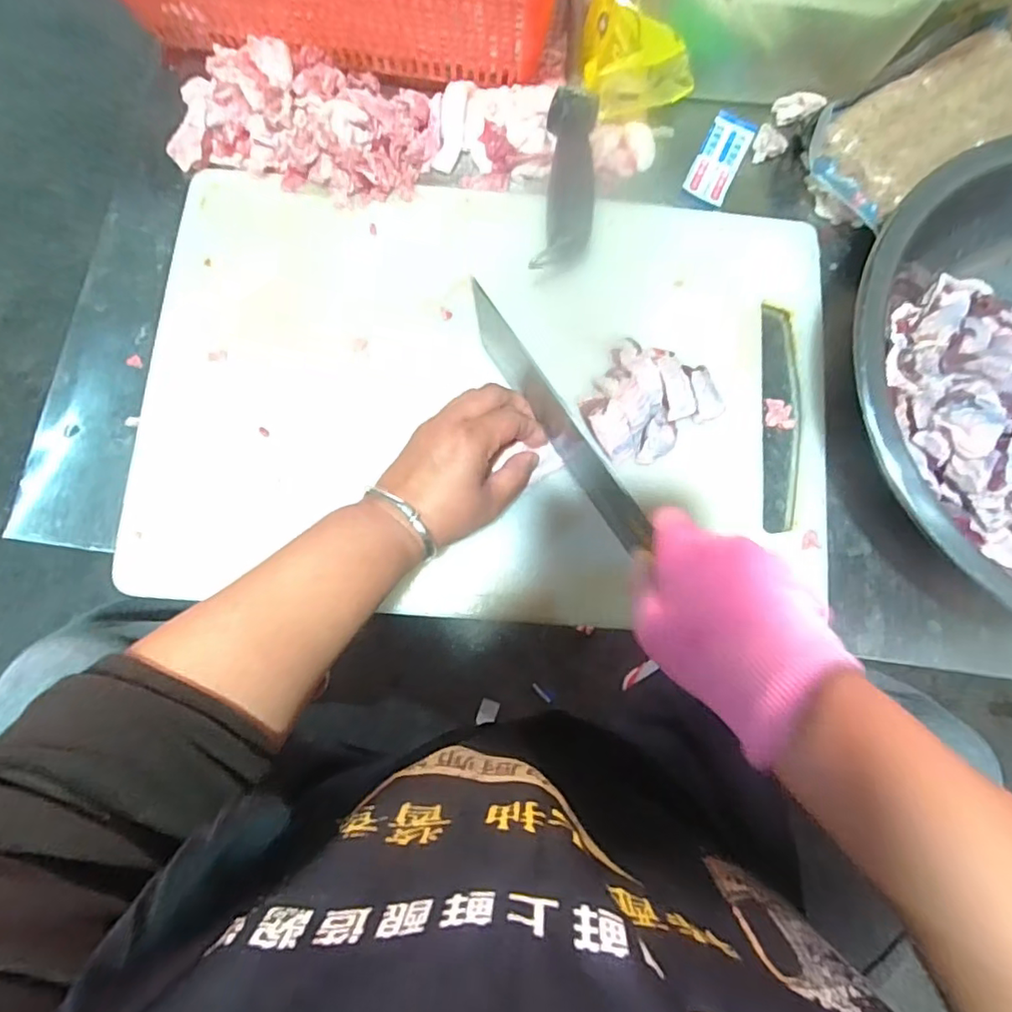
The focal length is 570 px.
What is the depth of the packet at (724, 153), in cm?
45.6
